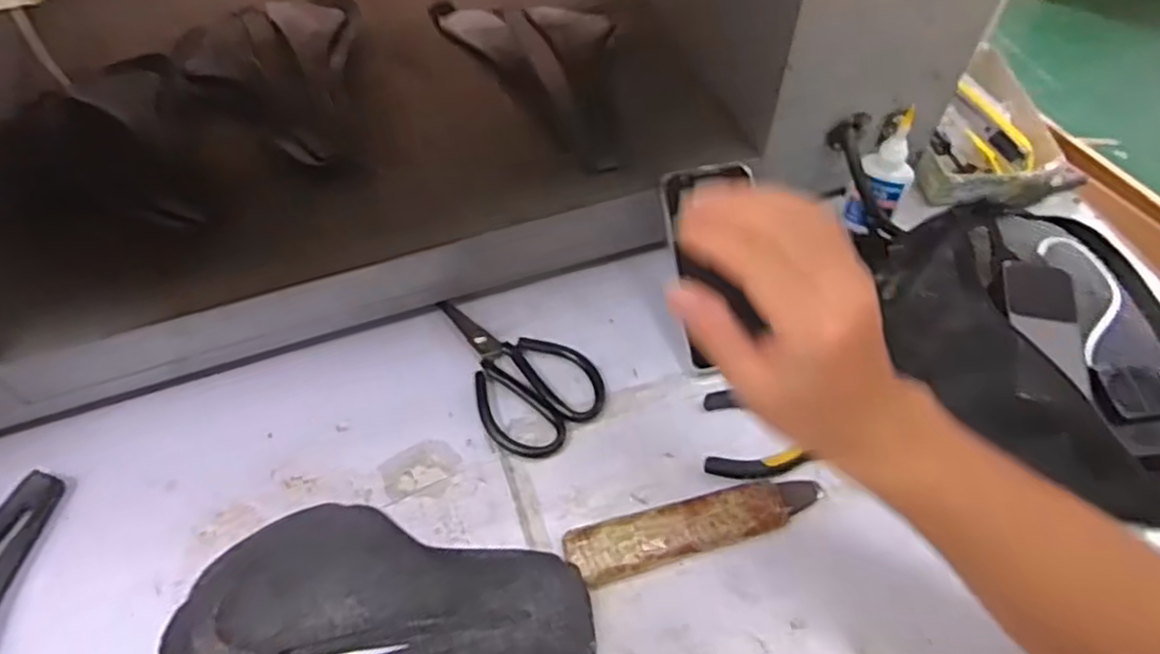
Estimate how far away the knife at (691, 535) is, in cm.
53.1
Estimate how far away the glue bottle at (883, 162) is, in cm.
63.4
